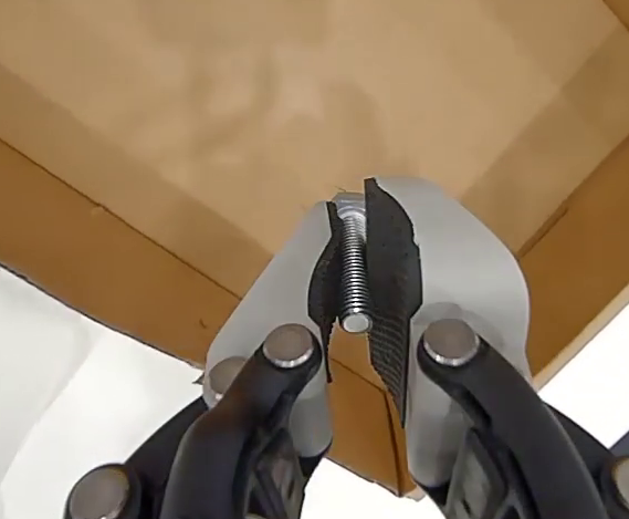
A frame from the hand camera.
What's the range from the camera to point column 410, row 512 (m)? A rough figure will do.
0.32 m

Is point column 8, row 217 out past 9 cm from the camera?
yes

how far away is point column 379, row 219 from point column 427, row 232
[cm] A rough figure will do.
2 cm

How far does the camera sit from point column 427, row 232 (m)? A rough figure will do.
0.10 m

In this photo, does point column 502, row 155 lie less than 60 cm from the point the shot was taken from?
yes

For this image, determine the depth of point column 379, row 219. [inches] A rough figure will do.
5 in

